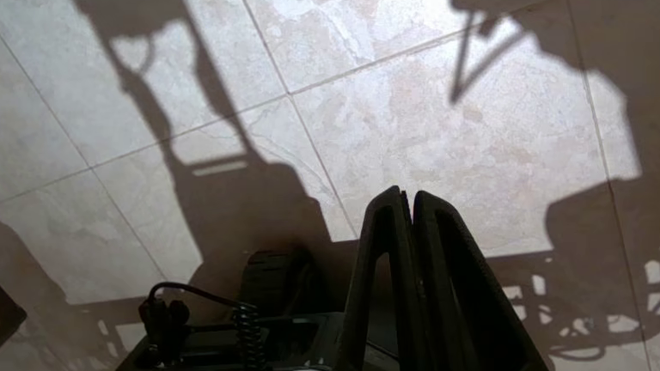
[INFO] closer: pixel x=224, y=9 or pixel x=285, y=364: pixel x=285, y=364
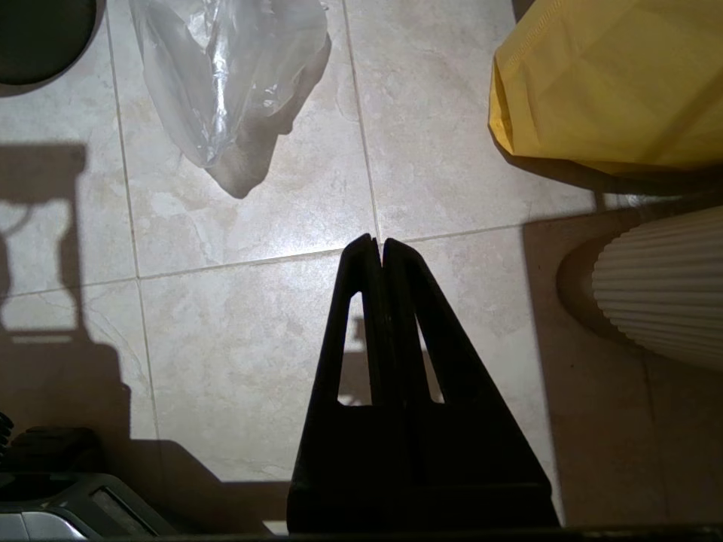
[INFO] closer: pixel x=706, y=149 or pixel x=34, y=272: pixel x=706, y=149
